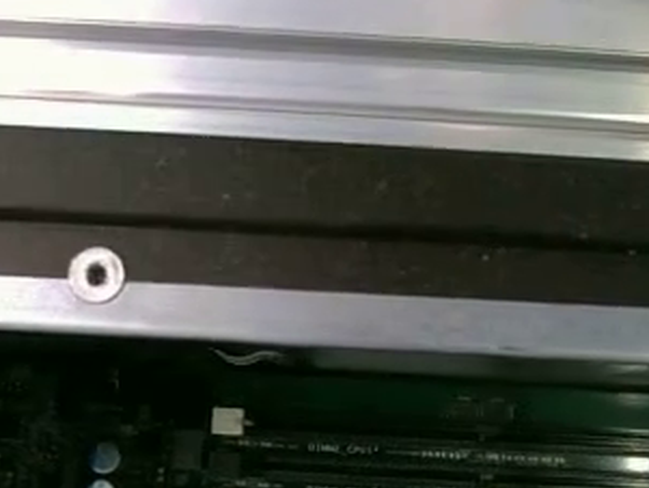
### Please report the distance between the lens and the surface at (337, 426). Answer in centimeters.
21.9 cm

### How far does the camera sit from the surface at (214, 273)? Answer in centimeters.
7.6 cm

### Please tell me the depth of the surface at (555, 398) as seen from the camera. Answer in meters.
0.220 m

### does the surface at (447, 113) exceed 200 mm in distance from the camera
yes

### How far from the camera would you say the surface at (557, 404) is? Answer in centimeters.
22.0 cm

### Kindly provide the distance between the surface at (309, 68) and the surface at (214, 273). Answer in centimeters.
19.8 cm

